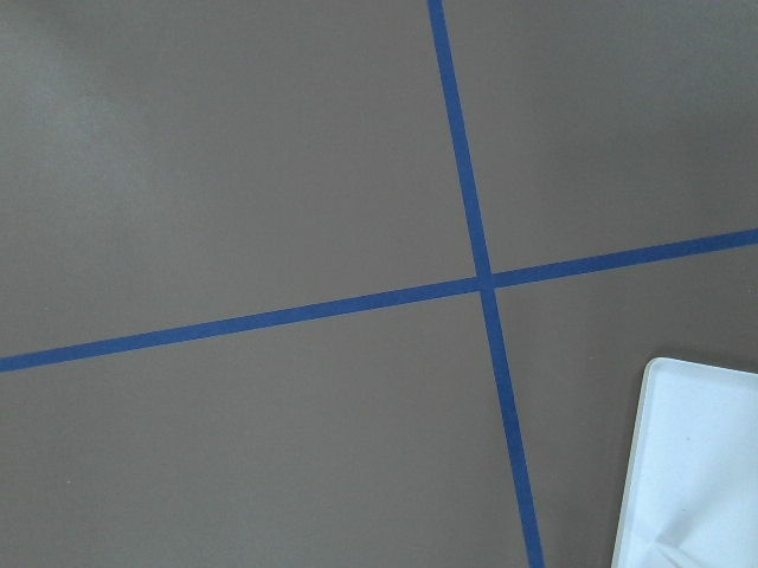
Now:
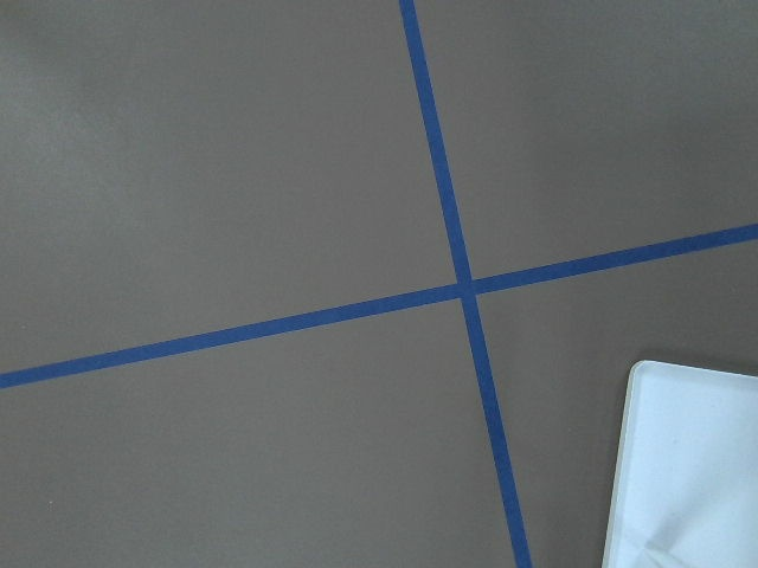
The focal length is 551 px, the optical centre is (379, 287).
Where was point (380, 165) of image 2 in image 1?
[403, 158]
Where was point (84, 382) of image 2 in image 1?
[103, 364]
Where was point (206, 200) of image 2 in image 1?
[230, 188]
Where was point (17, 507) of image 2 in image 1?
[31, 487]
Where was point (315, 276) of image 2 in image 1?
[336, 265]
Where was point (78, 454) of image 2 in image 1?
[94, 436]
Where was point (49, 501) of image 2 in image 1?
[63, 481]
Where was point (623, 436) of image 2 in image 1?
[636, 431]
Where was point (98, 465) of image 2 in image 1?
[114, 447]
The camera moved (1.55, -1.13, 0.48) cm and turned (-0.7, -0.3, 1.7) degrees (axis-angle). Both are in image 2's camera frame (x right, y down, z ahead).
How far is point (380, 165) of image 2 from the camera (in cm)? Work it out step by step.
Same point in image 1: (403, 158)
Lens distortion: small
Corrected for the turn = (403, 158) rotated by (0.7, 0.3, -1.7) degrees = (402, 150)
Disparity in x = 402 - 380 = 22 px
Pixels from centre = 402 - 379 = 23 px
Depth = (focal length × move right - pixels from centre × move ahead) / disparity = (551 × 1.55 - 23 × 0.48) / 22 = (854.05 - 11.04) / 22 = 843.01 / 22 = 38.3 cm
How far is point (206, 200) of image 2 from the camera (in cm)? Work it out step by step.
Same point in image 1: (230, 188)
Lens distortion: small
Corrected for the turn = (230, 188) rotated by (0.7, 0.3, -1.7) degrees = (230, 186)
Disparity in x = 230 - 206 = 24 px
Pixels from centre = 230 - 379 = -149 px
Depth = (focal length × move right - pixels from centre × move ahead) / disparity = (551 × 1.55 - (-149) × 0.48) / 24 = (854.05 - (-71.52)) / 24 = 925.57 / 24 = 38.6 cm
